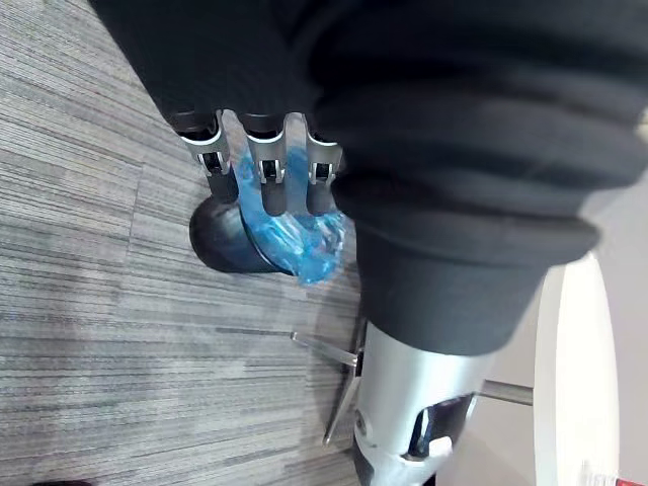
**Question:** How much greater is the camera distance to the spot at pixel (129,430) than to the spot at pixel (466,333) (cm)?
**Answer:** ~45.5 cm

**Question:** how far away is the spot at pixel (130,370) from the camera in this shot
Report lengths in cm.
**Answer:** ~53.1 cm

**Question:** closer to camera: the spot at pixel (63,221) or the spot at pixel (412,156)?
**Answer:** the spot at pixel (412,156)

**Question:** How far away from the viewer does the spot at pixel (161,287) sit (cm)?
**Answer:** ~56.5 cm

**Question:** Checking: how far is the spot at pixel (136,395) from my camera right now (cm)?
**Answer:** ~53.6 cm

